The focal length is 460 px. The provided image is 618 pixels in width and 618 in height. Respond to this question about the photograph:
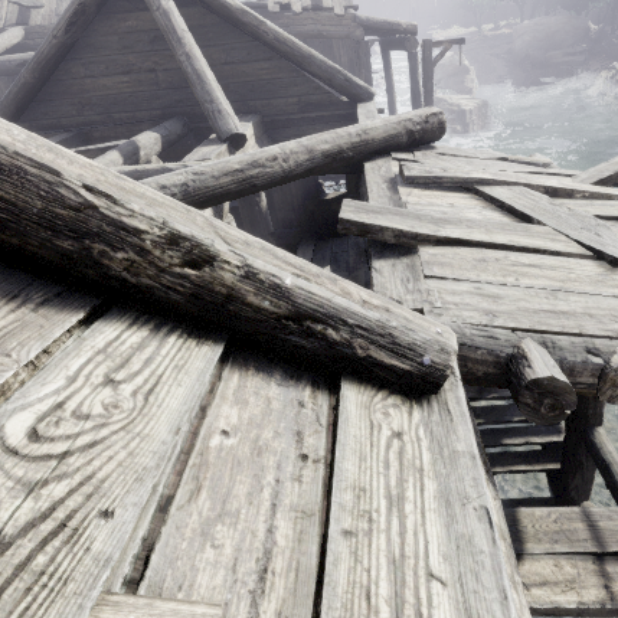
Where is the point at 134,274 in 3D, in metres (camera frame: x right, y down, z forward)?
(-0.62, -0.12, 1.76)

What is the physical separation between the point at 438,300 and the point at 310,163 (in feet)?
10.1

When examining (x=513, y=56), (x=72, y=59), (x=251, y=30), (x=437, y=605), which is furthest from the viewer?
(x=513, y=56)

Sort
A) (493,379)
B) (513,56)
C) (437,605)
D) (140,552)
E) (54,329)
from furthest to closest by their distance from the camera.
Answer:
1. (513,56)
2. (493,379)
3. (54,329)
4. (437,605)
5. (140,552)

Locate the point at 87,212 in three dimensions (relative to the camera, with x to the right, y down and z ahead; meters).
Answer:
(-0.76, -0.33, 1.71)

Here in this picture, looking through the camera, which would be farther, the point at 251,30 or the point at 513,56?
the point at 513,56

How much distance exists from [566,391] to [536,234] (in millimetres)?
1681

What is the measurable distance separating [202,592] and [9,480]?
1.64 feet

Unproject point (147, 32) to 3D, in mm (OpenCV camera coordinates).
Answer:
(-3168, -5573, 9792)

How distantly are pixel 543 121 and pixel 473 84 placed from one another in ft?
40.5

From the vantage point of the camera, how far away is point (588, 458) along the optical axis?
566 centimetres

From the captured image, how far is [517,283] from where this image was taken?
285cm

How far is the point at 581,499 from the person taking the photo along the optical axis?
239 inches

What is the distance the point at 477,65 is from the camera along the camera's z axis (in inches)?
1927

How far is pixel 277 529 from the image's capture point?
1317mm

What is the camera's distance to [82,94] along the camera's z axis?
34.7ft

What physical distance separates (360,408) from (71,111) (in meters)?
11.5

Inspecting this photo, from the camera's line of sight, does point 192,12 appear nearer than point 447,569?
No

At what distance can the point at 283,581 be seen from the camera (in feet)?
3.95

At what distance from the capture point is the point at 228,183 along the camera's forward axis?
4.82 meters

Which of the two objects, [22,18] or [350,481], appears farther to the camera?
[22,18]

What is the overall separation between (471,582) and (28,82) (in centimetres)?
1223

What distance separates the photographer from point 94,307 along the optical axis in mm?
1772
